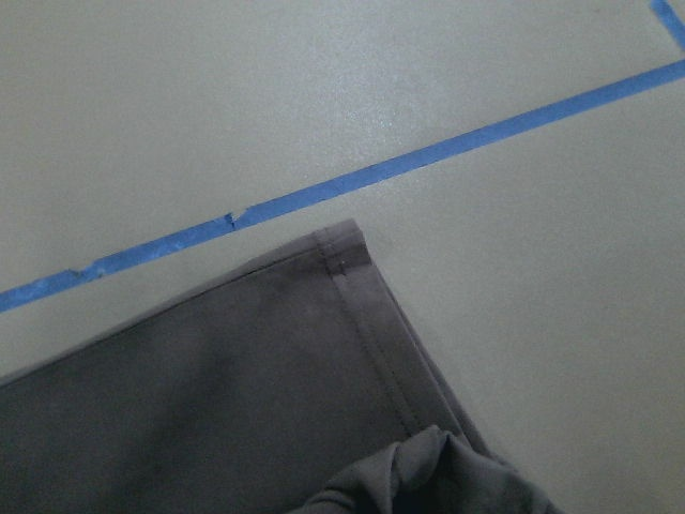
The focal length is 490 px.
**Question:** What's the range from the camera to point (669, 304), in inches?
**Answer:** 8.8

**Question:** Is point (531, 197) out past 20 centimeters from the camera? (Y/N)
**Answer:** Y

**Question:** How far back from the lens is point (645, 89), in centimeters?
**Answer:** 26.3

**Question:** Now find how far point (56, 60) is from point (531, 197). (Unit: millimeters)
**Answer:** 277

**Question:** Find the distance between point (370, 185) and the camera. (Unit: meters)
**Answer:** 0.250

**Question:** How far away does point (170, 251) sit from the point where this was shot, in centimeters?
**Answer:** 24.2

